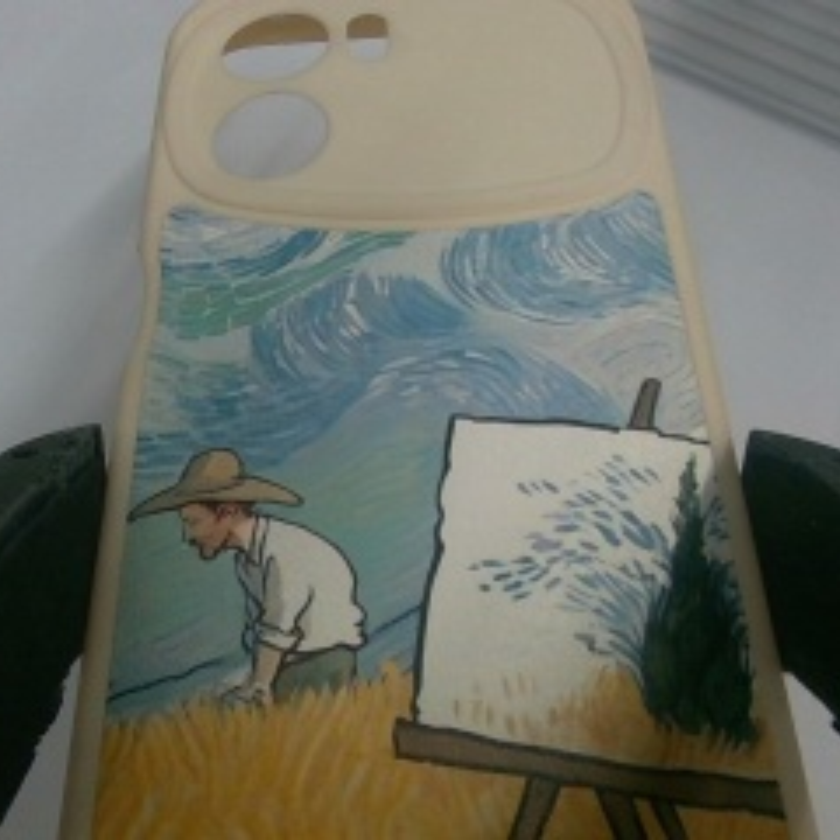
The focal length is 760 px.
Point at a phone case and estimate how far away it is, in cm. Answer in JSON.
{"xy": [432, 635], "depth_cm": 7.7}
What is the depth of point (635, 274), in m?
0.095
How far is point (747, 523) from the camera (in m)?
0.083
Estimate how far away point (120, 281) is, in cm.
16.6
